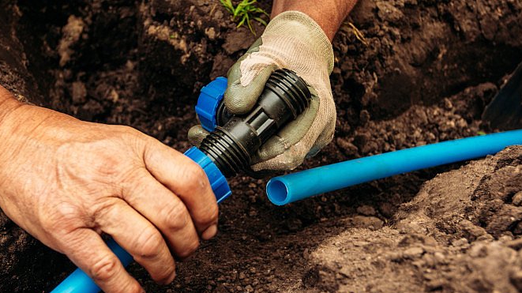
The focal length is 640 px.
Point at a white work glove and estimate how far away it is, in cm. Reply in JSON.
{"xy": [295, 57], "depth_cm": 42.0}
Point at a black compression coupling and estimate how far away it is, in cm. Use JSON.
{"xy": [255, 123], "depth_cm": 37.4}
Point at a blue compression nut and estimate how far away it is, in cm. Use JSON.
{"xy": [210, 103], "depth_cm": 39.8}
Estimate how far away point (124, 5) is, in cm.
55.3
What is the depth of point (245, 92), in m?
0.38
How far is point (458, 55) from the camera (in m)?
0.55
